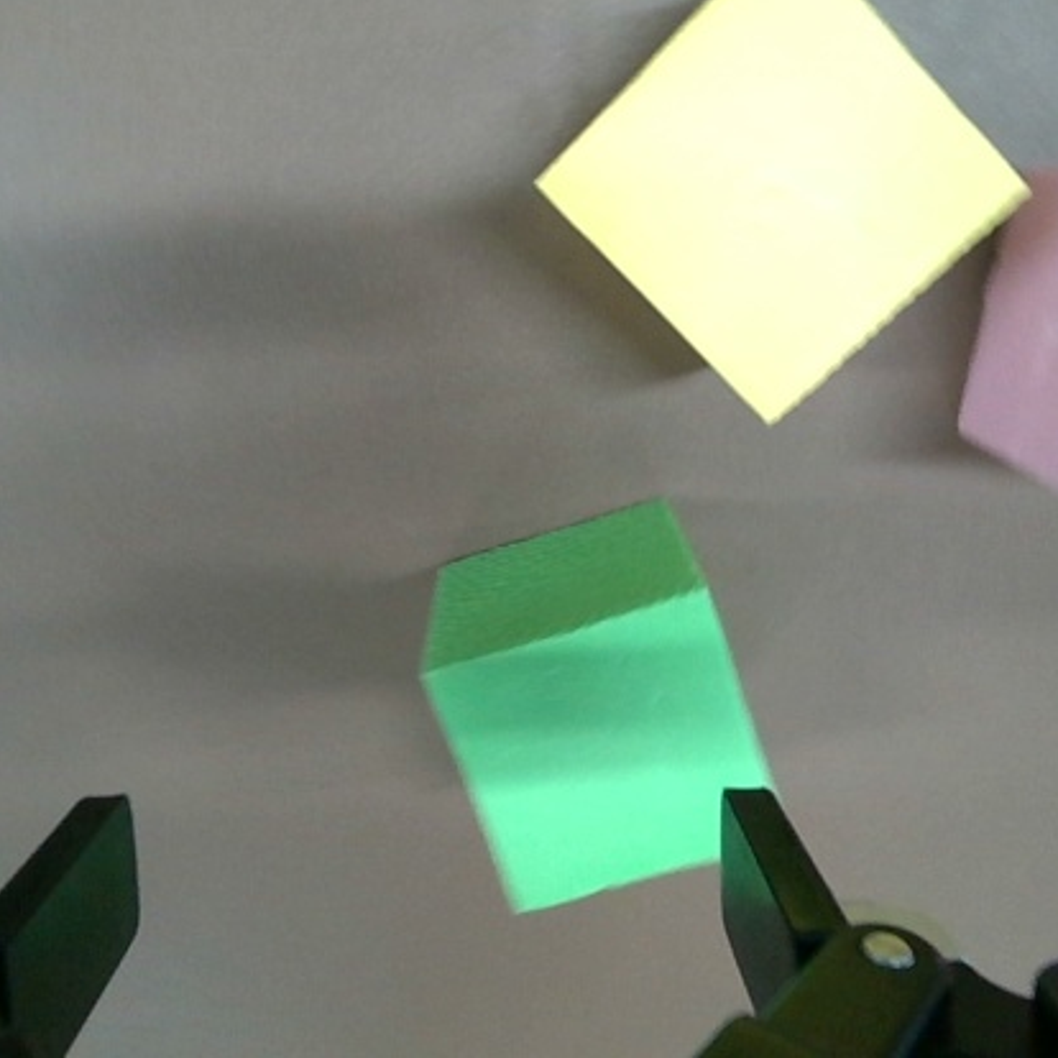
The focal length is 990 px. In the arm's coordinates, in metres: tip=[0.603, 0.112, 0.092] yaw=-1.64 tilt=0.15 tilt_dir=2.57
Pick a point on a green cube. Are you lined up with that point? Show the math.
Green cube: at (581, 681)
Going straight down, the gripper lands at: (451, 701)
Offset right in the image ~ 0.026 m
Offset up in the image ~ 0.004 m
Image right, in the arm's axes = (cos(yaw), sin(yaw)) = (cos(-1.64), sin(-1.64)) = (-0.069, -0.998)
Image up, in the arm's axes = (-sin(yaw), cos(yaw)) = (0.998, -0.069)
Move = offset right * image right + offset up * image up = 0.026 * (-0.069, -0.998) + 0.004 * (0.998, -0.069) = (0.002, -0.026) m
Goal = tip + move = (0.603, 0.112) + (0.002, -0.026) = (0.605, 0.086) m
Distance to move = sqrt(0.002**2 + (-0.026)**2) = 0.026 m
Lined up (within 0.02 m)? 0.026 >= 0.02, so no
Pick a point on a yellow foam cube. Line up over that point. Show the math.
Yellow foam cube: at (780, 182)
Going straight down, the gripper lands at: (451, 701)
Offset right in the image ~ 0.059 m
Offset up in the image ~ 0.099 m
Image right, in the arm's axes = (cos(yaw), sin(yaw)) = (cos(-1.64), sin(-1.64)) = (-0.069, -0.998)
Image up, in the arm's axes = (-sin(yaw), cos(yaw)) = (0.998, -0.069)
Move = offset right * image right + offset up * image up = 0.059 * (-0.069, -0.998) + 0.099 * (0.998, -0.069) = (0.095, -0.066) m
Goal = tip + move = (0.603, 0.112) + (0.095, -0.066) = (0.698, 0.046) m
Distance to move = sqrt(0.095**2 + (-0.066)**2) = 0.116 m
Lined up before the move (within 0.02 m)? 0.116 >= 0.02, so no
